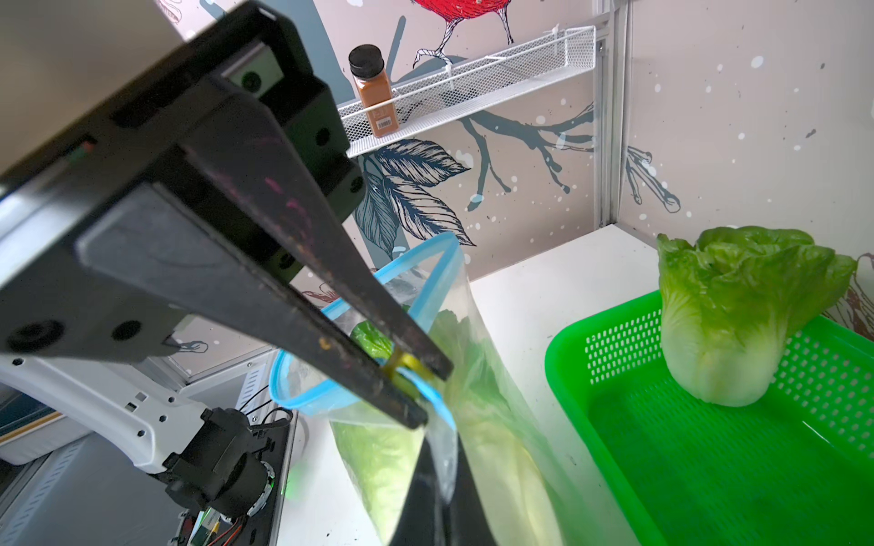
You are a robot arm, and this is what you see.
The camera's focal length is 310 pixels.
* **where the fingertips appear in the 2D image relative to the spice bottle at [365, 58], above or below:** Below.
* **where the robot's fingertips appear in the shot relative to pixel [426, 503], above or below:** Above.
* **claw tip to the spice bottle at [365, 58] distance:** 42.3 cm.
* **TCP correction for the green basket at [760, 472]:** 31.5 cm to the right; 21.3 cm down.
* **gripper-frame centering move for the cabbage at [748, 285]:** 27.8 cm to the right; 4.8 cm down.
